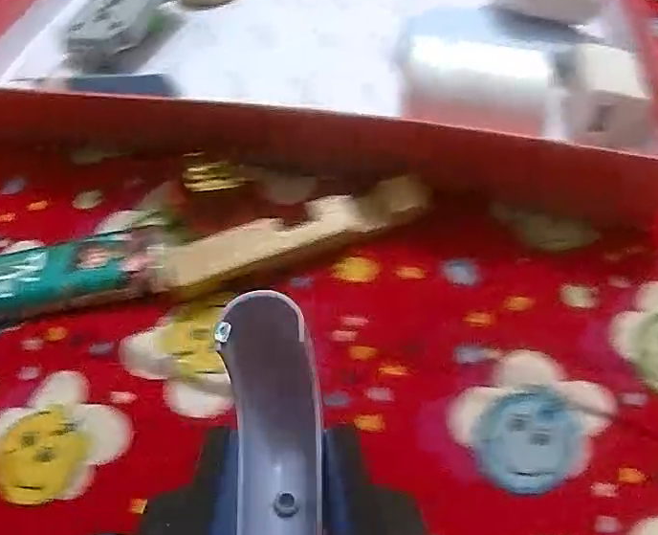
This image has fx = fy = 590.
1. How far is the surface at (x=367, y=40) to the red flowered blanket at (x=619, y=414)? Roughly is fine.
Roughly 7 inches.
2. The surface at (x=594, y=519) or the surface at (x=589, y=138): which one is nearer the camera?
The surface at (x=594, y=519).
3. I need the actual distance from the surface at (x=390, y=466) to the surface at (x=530, y=115), not the on-screen one. Roughly is fine.
Roughly 4 inches.
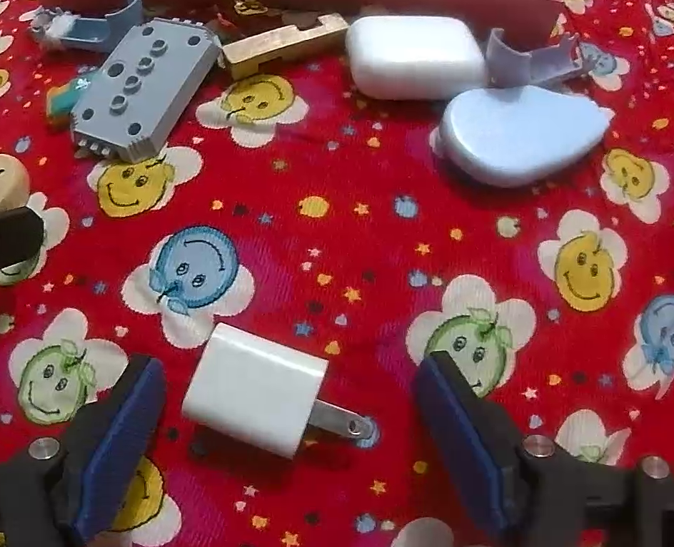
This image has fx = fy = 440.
4. How far is the wooden block at (x=286, y=45) to the white earbud case at (x=415, y=56)? Roughly is fine.
Roughly 2 inches.
5. I need the actual distance from the blue heart-shaped tin at (x=522, y=133) to the white USB charger plug at (x=254, y=390), not the on-screen one. Roughly is fine.
Roughly 5 inches.
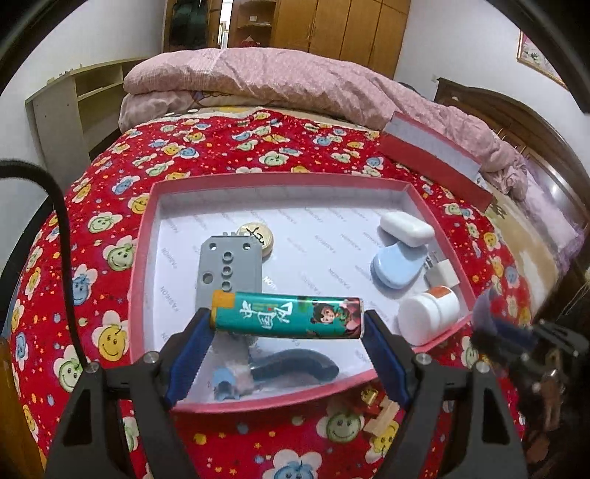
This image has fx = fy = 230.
6. How far is the white jar at (x=430, y=317) to the teal printed tube at (x=288, y=319)? Roughly is fine.
Roughly 4 inches.
7. I need the actual distance from the white case at (x=406, y=228) to the grey perforated block at (x=229, y=273), not the on-screen one. Roughly is fine.
Roughly 6 inches.
